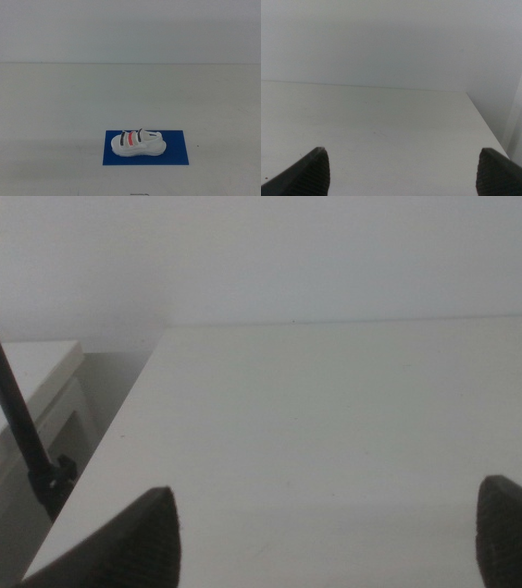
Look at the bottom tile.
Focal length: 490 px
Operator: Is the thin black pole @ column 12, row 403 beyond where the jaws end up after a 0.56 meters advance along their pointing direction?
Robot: no
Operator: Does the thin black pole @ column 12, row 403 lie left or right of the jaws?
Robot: left
